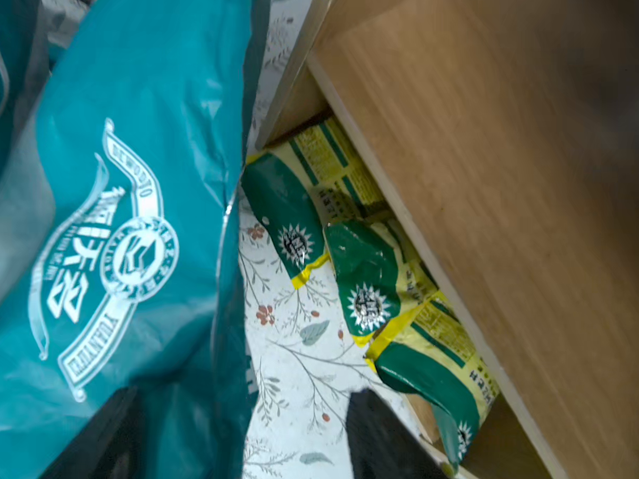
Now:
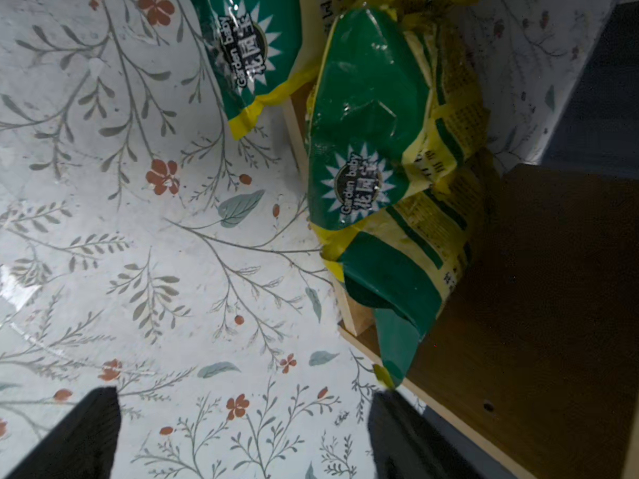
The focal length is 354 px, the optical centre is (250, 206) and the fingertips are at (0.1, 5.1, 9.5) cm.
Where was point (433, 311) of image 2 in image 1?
[468, 404]
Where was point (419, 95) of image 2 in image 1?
[386, 253]
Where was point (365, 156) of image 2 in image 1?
[366, 289]
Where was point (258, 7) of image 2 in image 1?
[298, 225]
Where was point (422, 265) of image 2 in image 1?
[446, 364]
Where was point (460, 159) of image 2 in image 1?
[436, 285]
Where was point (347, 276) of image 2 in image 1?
[380, 370]
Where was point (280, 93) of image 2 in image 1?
[320, 261]
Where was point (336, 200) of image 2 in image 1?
[358, 317]
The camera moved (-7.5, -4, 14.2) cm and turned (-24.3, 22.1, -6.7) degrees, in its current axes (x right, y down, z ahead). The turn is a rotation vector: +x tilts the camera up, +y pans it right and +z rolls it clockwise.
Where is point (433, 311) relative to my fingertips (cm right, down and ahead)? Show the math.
In image 1: (468, 404)
Lens distortion: small
Corrected for the turn = (468, 404) rotated by (24.3, -22.1, 6.7) degrees = (283, 234)
Shift in x = 283 − 433 = -150 px
Pixels from centre = 283 − 250 = 33 px
Depth = (focal length × move right − pixels from centre × move ahead) / shift = (354 × (-7.5) − 33 × 14.2) / (-150) = (-2655 − 468.6) / (-150) = -3123.6 / (-150) = 20.8 cm
Right of the camera ≈ 10.7 cm
Down from the camera ≈ 5.8 cm
Offset = (right, down, depth) − fingertips = (10.7, 5.8, 20.8) − (0.1, 5.1, 9.5) = (10.6, 0.7, 11.3) cm
Is that point where the fingertips would close? no
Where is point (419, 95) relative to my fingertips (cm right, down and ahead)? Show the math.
In image 1: (386, 253)
Lens distortion: small
Corrected for the turn = (386, 253) rotated by (24.3, -22.1, 6.7) degrees = (246, 107)
Shift in x = 246 − 419 = -173 px
Pixels from centre = 246 − 250 = -4 px
Depth = (focal length × move right − pixels from centre × move ahead) / shift = (354 × (-7.5) − (-4) × 14.2) / (-173) = (-2655 − (-56.8)) / (-173) = -2598.2 / (-173) = 15.0 cm
Right of the camera ≈ 7.2 cm
Down from the camera ≈ -4.4 cm
Offset = (right, down, depth) − fingertips = (7.2, -4.4, 15.0) − (0.1, 5.1, 9.5) = (7.1, -9.5, 5.5) cm
Is that point where the fingertips would close? no
